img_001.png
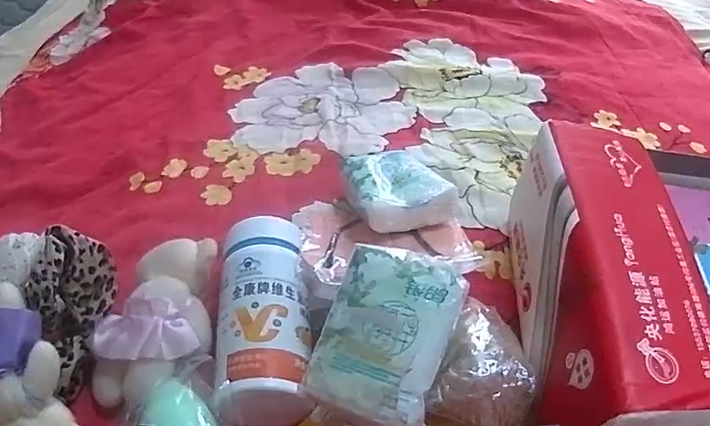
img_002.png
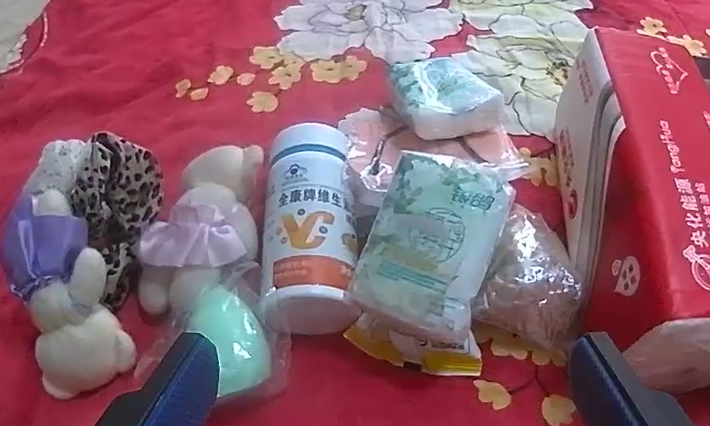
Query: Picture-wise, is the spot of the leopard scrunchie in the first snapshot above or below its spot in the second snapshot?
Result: below
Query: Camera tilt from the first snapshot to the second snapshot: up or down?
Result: down
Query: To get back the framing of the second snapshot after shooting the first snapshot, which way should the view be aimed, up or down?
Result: down
